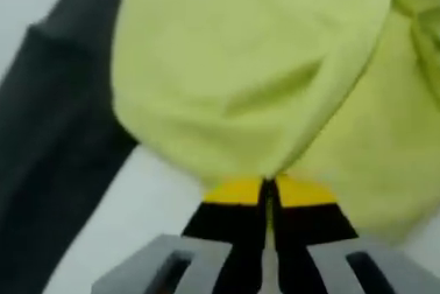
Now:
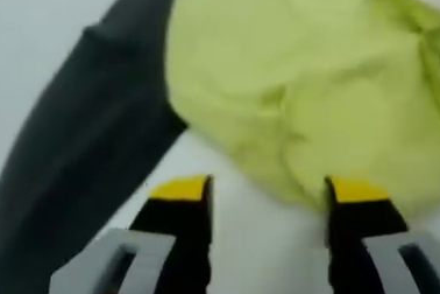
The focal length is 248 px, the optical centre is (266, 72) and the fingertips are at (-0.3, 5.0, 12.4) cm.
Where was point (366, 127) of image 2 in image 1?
[356, 128]
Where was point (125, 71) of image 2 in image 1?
[67, 75]
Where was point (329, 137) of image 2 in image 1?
[313, 143]
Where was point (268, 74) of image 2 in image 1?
[235, 70]
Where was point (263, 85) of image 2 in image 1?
[230, 85]
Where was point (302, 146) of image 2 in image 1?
[281, 156]
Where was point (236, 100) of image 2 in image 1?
[198, 106]
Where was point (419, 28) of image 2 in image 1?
[410, 11]
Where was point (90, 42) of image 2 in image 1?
[34, 42]
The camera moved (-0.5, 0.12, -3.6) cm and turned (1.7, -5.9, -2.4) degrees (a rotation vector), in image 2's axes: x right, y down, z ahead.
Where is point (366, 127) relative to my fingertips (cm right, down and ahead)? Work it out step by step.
Match in image 1: (356, 128)
Lens distortion: too large to triangulate
Depth ~ 17.7 cm
Right of the camera ~ 7.7 cm
Down from the camera ~ 4.2 cm
Offset = (right, down, depth) - fingertips = (7.7, 4.2, 17.7) - (-0.3, 5.0, 12.4) = (8.0, -0.8, 5.3) cm
Between the fingers? no
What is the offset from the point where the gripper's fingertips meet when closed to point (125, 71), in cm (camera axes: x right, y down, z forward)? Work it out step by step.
Match in image 1: (67, 75)
Lens distortion: too large to triangulate
Depth ~ 17.7 cm
Right of the camera ~ -11.4 cm
Down from the camera ~ -0.1 cm
Offset = (right, down, depth) - fingertips = (-11.4, -0.1, 17.7) - (-0.3, 5.0, 12.4) = (-11.1, -5.1, 5.3) cm
Between the fingers? no
